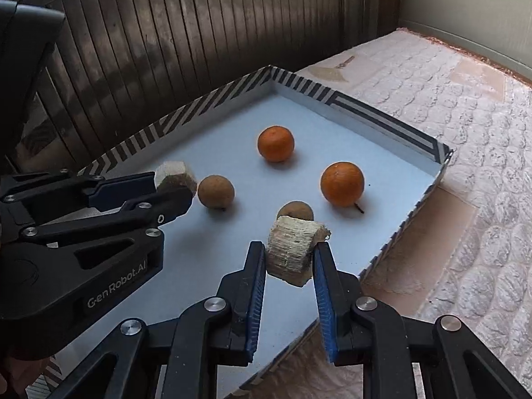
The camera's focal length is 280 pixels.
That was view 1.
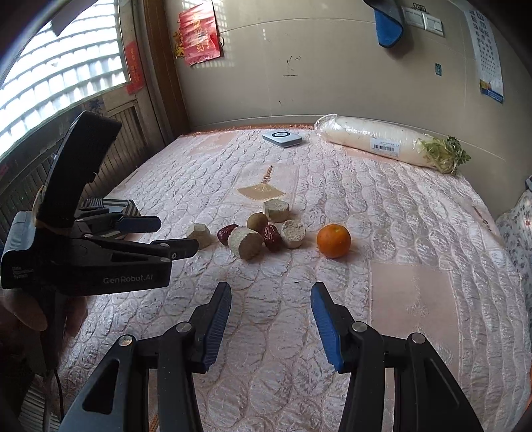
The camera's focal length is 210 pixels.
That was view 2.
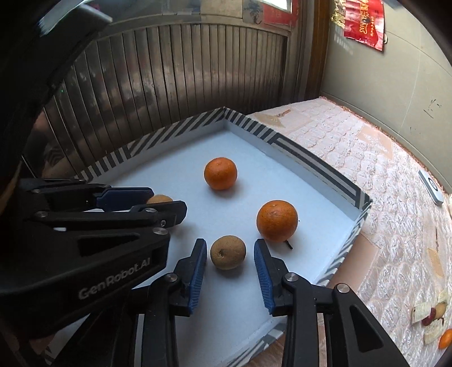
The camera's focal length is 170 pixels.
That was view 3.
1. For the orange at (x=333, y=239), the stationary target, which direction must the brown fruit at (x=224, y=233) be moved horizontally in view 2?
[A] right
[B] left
[A]
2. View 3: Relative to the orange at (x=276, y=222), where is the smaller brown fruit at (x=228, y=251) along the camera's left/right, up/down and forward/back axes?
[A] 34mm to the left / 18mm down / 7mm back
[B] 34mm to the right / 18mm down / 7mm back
[A]
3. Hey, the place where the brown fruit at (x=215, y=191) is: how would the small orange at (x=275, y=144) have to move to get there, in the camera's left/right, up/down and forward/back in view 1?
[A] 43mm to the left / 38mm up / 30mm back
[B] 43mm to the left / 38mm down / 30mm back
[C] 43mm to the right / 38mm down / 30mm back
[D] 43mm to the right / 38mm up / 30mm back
[B]
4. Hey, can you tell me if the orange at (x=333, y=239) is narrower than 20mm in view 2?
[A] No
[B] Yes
[A]
